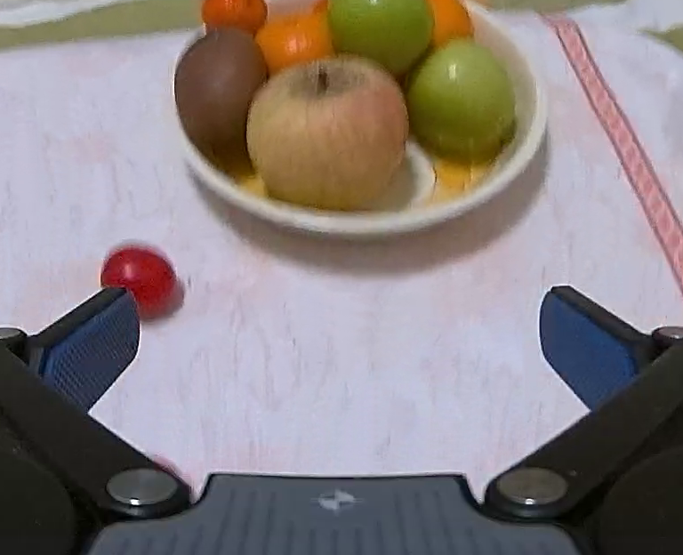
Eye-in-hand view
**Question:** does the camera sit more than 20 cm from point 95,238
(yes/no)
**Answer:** Yes

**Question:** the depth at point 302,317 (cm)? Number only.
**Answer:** 29.5

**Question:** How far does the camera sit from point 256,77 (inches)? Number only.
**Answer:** 12.0

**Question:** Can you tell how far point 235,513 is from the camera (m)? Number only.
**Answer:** 0.059

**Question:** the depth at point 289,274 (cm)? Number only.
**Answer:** 30.7

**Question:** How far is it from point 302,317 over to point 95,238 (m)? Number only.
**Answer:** 0.113

